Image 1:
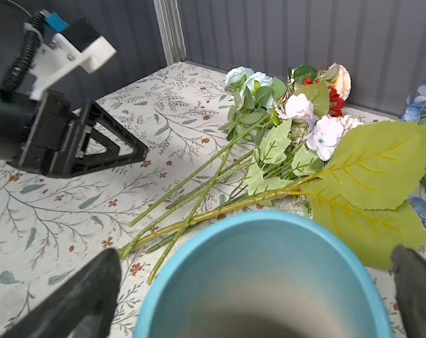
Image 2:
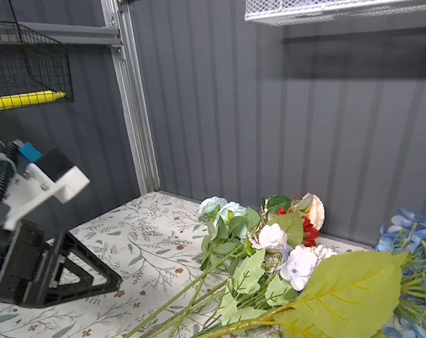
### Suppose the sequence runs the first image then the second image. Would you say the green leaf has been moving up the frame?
no

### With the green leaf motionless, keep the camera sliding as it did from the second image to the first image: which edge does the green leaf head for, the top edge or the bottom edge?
the top edge

